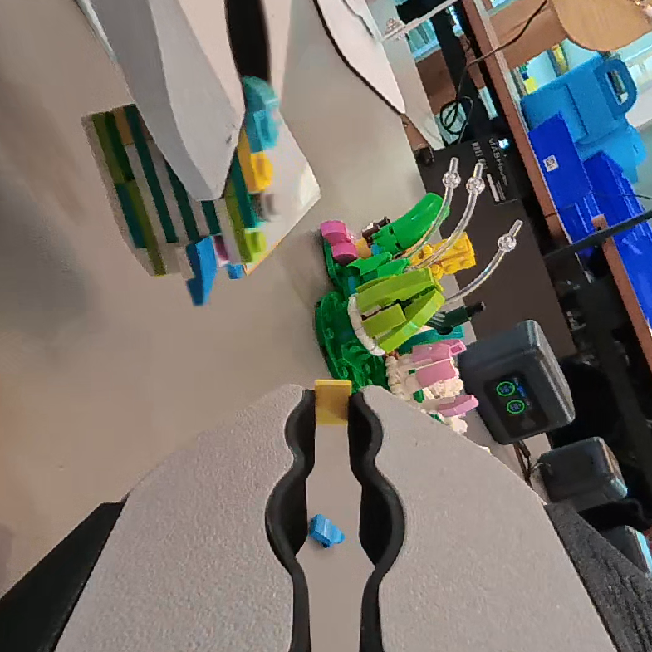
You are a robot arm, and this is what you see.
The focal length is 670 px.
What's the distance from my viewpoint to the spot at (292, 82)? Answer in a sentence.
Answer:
That's 16.1 inches.
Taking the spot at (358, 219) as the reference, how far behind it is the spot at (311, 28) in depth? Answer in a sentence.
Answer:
I'd say 3.0 inches.
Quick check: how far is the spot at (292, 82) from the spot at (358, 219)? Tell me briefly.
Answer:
3.3 inches or so.
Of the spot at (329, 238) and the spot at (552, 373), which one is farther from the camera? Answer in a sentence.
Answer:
It would be the spot at (552, 373).
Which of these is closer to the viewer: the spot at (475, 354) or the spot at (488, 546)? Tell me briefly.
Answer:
Going with the spot at (488, 546).
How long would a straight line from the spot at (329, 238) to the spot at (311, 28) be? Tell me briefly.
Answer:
8.7 inches
